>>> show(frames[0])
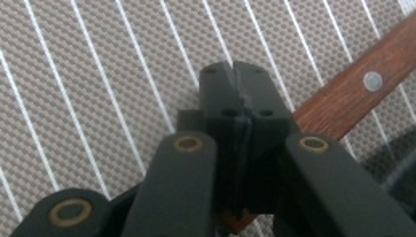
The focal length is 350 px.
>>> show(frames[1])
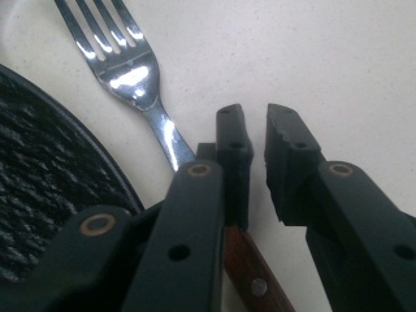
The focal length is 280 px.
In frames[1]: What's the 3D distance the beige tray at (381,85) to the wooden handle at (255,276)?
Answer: approx. 4.1 inches
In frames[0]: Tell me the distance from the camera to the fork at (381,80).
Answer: approx. 4.1 inches
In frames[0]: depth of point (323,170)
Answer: approx. 2.6 inches
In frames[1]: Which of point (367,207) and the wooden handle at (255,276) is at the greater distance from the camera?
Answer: the wooden handle at (255,276)
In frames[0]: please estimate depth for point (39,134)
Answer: approx. 3.9 inches
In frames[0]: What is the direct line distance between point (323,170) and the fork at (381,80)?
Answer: approx. 2.0 inches
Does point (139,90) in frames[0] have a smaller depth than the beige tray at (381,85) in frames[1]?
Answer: yes
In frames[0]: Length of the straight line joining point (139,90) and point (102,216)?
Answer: approx. 2.1 inches
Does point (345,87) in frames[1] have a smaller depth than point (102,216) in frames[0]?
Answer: no
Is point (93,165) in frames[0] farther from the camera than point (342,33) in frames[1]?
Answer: no
